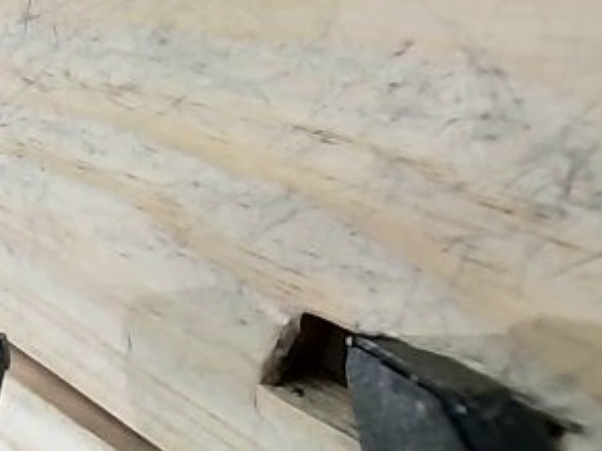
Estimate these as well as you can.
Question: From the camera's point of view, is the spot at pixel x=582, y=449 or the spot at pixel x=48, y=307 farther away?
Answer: the spot at pixel x=48, y=307

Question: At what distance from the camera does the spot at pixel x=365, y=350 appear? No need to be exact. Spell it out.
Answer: eighty-nine millimetres

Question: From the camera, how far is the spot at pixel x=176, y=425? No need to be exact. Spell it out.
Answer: one hundred eight millimetres

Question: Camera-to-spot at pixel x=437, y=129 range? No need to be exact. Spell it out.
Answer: one hundred five millimetres

